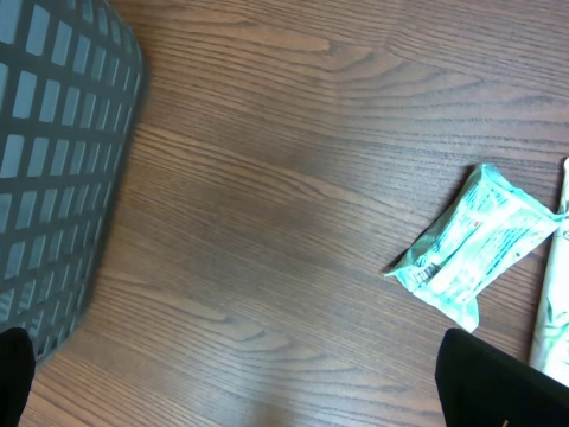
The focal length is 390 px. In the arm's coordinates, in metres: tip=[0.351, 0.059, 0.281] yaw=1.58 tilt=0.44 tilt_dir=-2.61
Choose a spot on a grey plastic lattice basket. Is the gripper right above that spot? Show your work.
Grey plastic lattice basket: at (8, 95)
Spot straight below the gripper: (293, 226)
Gap right in the picture ≈ -0.141 m
Gap up in the picture ≈ 0.087 m
Picture right, in the arm's axes = (cos(yaw), sin(yaw)) = (cos(1.58), sin(1.58)) = (-0.009, 1.000)
Picture up, in the arm's axes = (-sin(yaw), cos(yaw)) = (-1.000, -0.009)
Move = gap right × picture right + gap up × picture up = -0.141 × (-0.009, 1.000) + 0.087 × (-1.000, -0.009) = (-0.086, -0.142) m
New position = tip + move = (0.351, 0.059) + (-0.086, -0.142) = (0.265, -0.083) m
Length of the move = √((-0.086)² + (-0.142)²) = 0.166 m
Lined up (within 0.02 m)? 0.166 ≥ 0.02, so no
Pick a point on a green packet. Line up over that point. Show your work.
Green packet: at (496, 223)
Spot straight below the gripper: (293, 226)
Gap right in the picture ≈ 0.164 m
Gap up in the picture ≈ 0.012 m
Picture right, in the arm's axes = (cos(yaw), sin(yaw)) = (cos(1.58), sin(1.58)) = (-0.009, 1.000)
Picture up, in the arm's axes = (-sin(yaw), cos(yaw)) = (-1.000, -0.009)
Move = gap right × picture right + gap up × picture up = 0.164 × (-0.009, 1.000) + 0.012 × (-1.000, -0.009) = (-0.013, 0.164) m
New position = tip + move = (0.351, 0.059) + (-0.013, 0.164) = (0.338, 0.223) m
Length of the move = √((-0.013)² + 0.164²) = 0.165 m
Lined up before moving (within 0.02 m)? 0.165 ≥ 0.02, so no
